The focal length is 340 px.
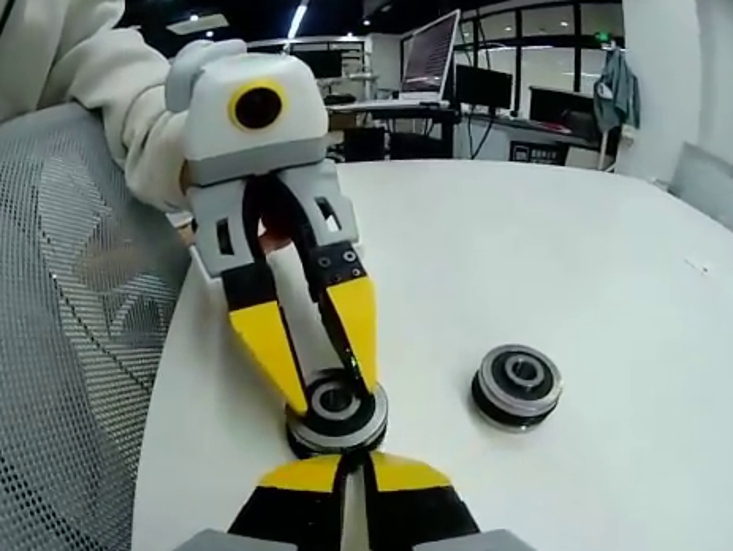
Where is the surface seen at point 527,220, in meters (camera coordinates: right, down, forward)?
(0.189, -0.065, 0.357)

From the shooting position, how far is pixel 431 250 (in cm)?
28.5

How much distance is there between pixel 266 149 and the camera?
0.16m

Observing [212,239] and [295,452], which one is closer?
[295,452]

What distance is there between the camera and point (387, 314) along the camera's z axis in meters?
0.21

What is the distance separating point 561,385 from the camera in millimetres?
130

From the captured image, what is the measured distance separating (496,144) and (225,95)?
7.109ft

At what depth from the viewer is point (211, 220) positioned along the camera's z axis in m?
0.15

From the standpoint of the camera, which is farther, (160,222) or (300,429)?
(160,222)

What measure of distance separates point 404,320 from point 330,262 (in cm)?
7.7

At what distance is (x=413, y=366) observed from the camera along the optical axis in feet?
0.55

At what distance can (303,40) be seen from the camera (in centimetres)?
467.8

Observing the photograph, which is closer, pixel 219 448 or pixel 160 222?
pixel 219 448

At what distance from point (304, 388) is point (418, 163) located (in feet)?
1.80

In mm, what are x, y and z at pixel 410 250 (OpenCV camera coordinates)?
(38, -21, 283)

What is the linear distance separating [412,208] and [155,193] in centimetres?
26.8

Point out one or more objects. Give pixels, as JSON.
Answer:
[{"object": "black rubber ring", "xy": [379, 415]}]

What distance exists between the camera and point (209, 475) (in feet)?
0.36
